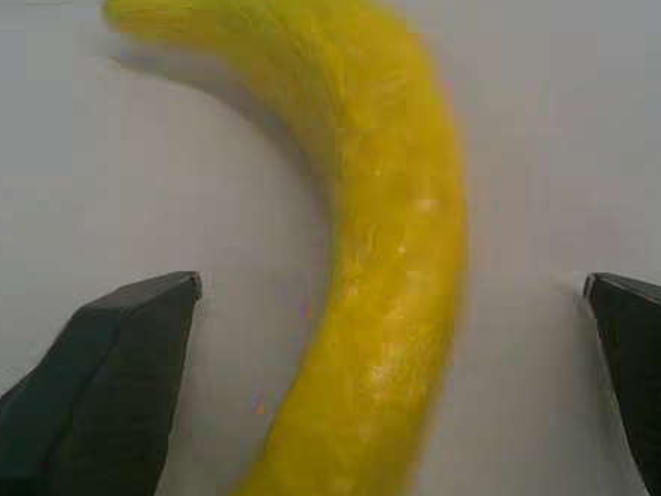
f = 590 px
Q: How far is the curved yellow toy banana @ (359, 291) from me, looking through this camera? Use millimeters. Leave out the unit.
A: 74
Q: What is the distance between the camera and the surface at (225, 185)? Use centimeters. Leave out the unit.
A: 12.3
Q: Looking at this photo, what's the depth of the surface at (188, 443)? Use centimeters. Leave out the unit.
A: 9.3
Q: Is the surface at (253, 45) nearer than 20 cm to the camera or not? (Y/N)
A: Y
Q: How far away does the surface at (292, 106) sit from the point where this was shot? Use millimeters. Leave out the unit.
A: 110
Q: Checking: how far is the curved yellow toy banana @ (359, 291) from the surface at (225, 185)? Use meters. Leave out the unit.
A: 0.058
